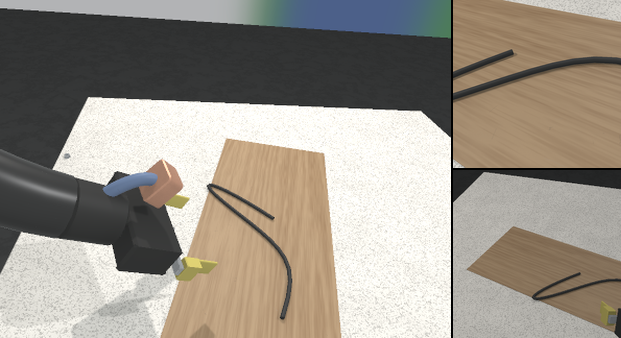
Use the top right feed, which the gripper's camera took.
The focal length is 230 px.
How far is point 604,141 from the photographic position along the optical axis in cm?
15.4

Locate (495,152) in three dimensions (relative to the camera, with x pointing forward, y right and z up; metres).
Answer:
(0.163, -0.029, -0.049)

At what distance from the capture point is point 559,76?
0.676 feet

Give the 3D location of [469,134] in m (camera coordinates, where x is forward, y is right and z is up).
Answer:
(0.178, -0.052, -0.039)

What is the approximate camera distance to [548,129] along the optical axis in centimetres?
16.9

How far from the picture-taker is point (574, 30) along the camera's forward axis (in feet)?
0.824

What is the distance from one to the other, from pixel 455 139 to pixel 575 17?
18.7 cm

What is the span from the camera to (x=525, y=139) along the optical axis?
0.548 ft

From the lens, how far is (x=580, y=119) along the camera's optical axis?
170mm

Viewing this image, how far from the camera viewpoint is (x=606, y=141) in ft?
0.507

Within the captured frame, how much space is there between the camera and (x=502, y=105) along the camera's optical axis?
0.193 m

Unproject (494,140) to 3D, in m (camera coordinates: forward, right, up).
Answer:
(0.171, -0.032, -0.042)

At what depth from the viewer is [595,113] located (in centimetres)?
17.1
